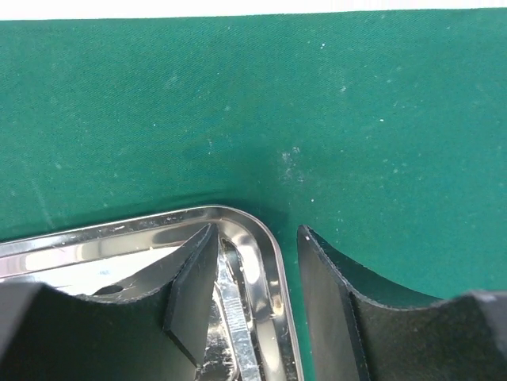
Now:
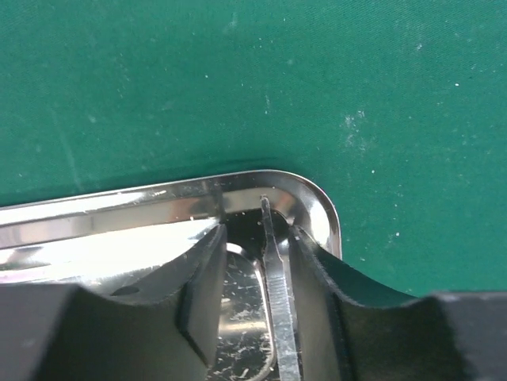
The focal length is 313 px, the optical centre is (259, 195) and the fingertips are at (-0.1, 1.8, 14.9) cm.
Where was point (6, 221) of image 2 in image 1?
out of view
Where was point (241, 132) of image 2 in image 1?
[188, 171]
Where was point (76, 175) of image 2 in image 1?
[47, 214]
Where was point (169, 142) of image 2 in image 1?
[126, 182]
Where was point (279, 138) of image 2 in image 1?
[222, 175]
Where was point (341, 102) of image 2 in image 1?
[277, 141]
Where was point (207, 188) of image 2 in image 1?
[160, 222]
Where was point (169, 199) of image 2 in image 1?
[129, 233]
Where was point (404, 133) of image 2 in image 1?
[338, 165]
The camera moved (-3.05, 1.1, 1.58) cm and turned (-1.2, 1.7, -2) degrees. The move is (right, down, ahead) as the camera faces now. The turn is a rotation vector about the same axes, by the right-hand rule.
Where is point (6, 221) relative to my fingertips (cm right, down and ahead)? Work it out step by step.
In image 1: out of view, so can't triangulate
Depth by eye ≈ 13.7 cm
Right of the camera ≈ -11.3 cm
Down from the camera ≈ 1.2 cm
Offset = (right, down, depth) − fingertips = (-11.3, 1.2, 13.7) − (-0.1, 1.8, 14.9) = (-11.2, -0.6, -1.2) cm
Is that point where the fingertips would close? no
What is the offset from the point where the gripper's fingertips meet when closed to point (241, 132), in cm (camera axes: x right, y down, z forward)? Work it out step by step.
In image 1: (188, 171)
Lens distortion: small
With the camera's turn undone = (188, 171) rotated by (1.2, -1.7, 2) degrees = (179, 162)
Disparity in x = 179 − 241 = -62 px
Pixels from centre = 179 − 259 = -80 px
Depth = (focal length × move right − pixels from centre × move ahead) ÷ disparity = (313 × (-3.05) − (-80) × 1.58) ÷ (-62) = (-954.65 − (-126.4)) ÷ (-62) = -828.25 ÷ (-62) = 13.4 cm
Right of the camera = (x − centre x) × depth ÷ focal length = (241 − 259) × 13.4 ÷ 313 = -0.8 cm
Down from the camera = (y − centre y) × depth ÷ focal length = (132 − 195) × 13.4 ÷ 313 = -2.7 cm
Offset = (right, down, depth) − fingertips = (-0.8, -2.7, 13.4) − (-0.1, 1.8, 14.9) = (-0.7, -4.5, -1.5) cm
Is that point where the fingertips would close? no
